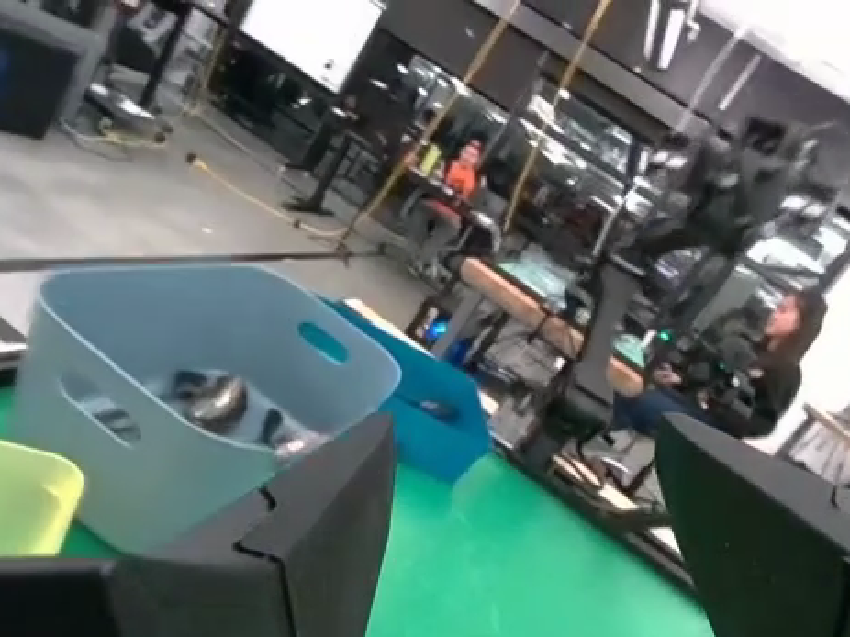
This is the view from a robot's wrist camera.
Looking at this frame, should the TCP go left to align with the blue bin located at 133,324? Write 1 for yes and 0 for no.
1

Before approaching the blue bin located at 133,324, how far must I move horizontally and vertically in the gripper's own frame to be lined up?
left: 0.268 meters, down: 0.088 meters

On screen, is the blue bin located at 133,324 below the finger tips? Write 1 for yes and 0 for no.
0

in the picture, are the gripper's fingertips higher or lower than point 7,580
higher

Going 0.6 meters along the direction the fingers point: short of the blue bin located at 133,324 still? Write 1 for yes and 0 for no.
0

